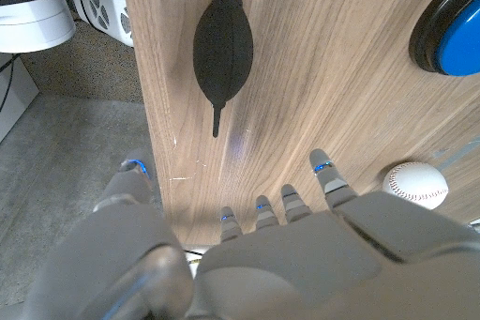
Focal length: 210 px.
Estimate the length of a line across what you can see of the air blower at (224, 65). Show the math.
Actual size ≈ 5.2 cm
Opposite edges: (193, 65), (251, 65)
Apparent size = 251 - 193 = 58 px
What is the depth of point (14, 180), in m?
0.91
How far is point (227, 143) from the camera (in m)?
0.30
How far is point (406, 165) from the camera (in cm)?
31.7
